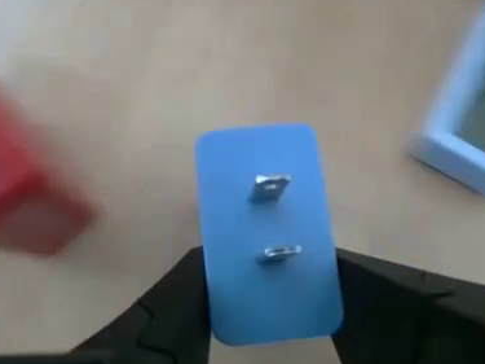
From this photo, how wide is the blue block? A rough figure will do.
About 1 in.
The length of the blue block is what? A rough figure will do.
About 2 in.
